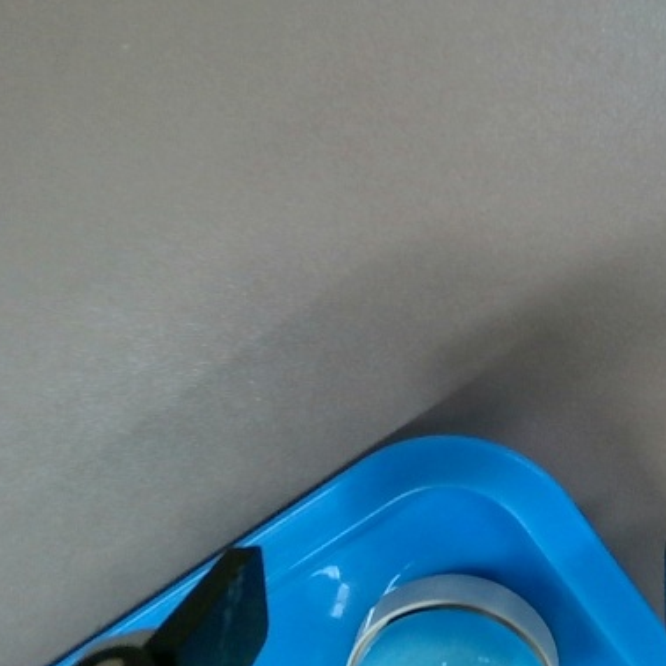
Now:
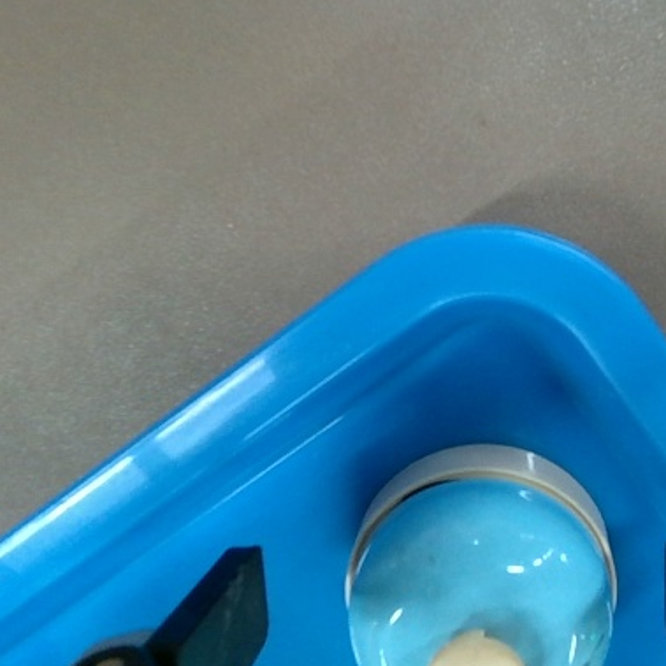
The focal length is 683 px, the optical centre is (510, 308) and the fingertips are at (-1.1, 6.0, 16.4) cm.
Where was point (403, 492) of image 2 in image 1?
[394, 613]
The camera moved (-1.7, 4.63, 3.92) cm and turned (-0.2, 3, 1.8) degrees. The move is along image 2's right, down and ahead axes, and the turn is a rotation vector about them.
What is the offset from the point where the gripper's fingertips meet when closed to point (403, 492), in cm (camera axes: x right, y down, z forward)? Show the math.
Same point in image 1: (394, 613)
Lens distortion: small
Without the rotation = (394, 613) rotated by (0.2, -3, -1.8) degrees = (367, 617)
Shift in y = 617 - 492 = 125 px
Pixels from centre = 617 - 308 = 309 px
Depth = (focal length * move down - pixels from centre * move ahead) / shift = (683 * 4.63 - 309 * 3.92) / 125 = (3162.29 - 1211.28) / 125 = 1951.01 / 125 = 15.6 cm
Right of the camera = (x - centre x) * depth / focal length = (403 - 510) * 15.6 / 683 = -2.4 cm
Down from the camera = (y - centre y) * depth / focal length = (492 - 308) * 15.6 / 683 = 4.2 cm
Offset = (right, down, depth) - fingertips = (-2.4, 4.2, 15.6) - (-1.1, 6.0, 16.4) = (-1.3, -1.8, -0.8) cm
Between the fingers? no
